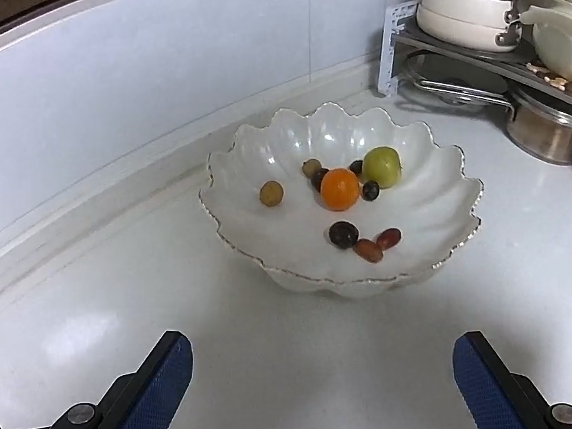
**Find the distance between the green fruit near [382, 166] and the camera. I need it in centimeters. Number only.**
42.8

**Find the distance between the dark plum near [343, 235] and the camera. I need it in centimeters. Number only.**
37.4

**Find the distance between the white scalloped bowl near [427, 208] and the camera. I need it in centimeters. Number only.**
42.0

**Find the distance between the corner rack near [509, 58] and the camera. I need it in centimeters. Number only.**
48.6

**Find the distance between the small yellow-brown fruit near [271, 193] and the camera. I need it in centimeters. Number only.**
41.7

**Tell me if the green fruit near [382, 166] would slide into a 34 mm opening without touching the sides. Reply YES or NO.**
NO.

